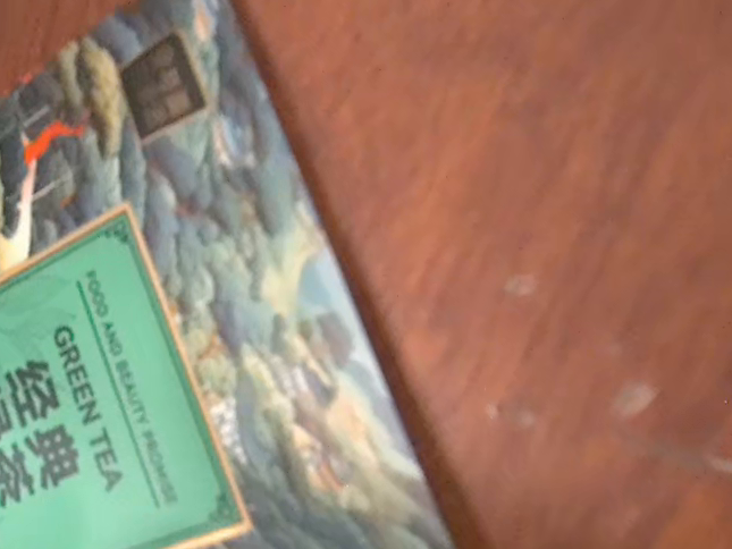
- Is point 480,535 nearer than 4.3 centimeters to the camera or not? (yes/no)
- no
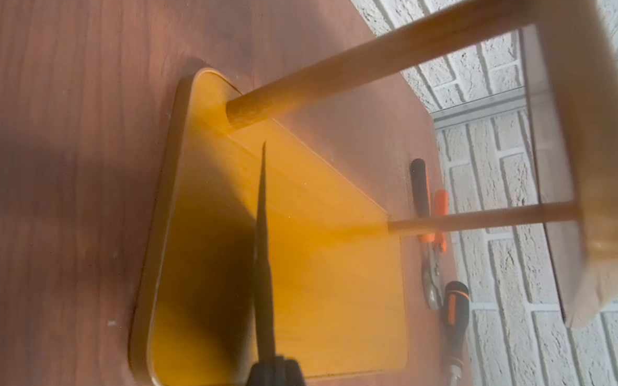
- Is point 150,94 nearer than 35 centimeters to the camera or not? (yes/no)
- yes
